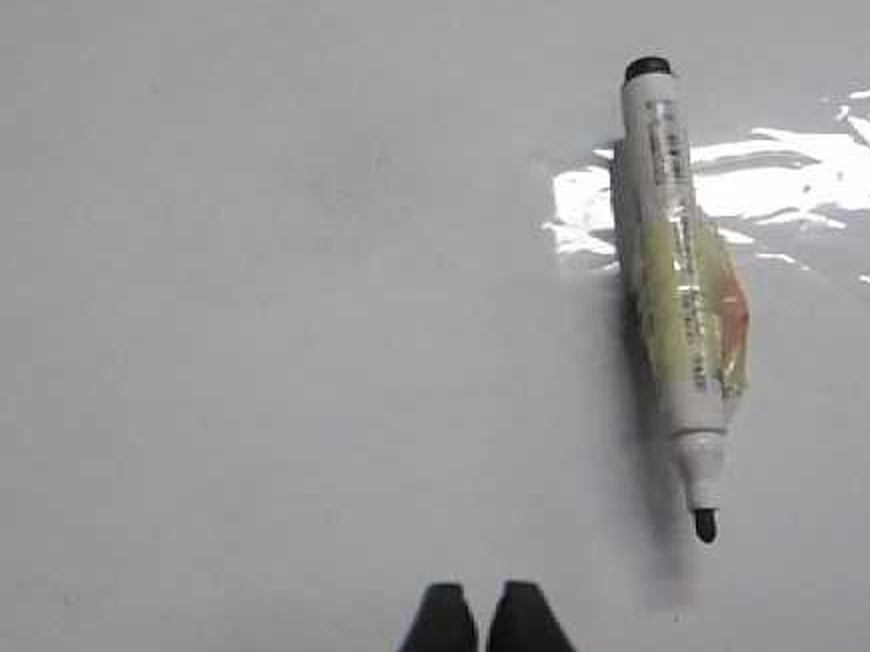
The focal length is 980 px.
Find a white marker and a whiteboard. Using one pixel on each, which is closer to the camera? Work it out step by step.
White marker: at (681, 303), depth ≈ 24.2 cm
Whiteboard: at (143, 335), depth ≈ 27.2 cm
Comparison: 24.2 < 27.2
Answer: white marker
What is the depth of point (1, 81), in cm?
29.9
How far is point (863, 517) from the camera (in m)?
0.249
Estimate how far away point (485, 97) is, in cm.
29.2
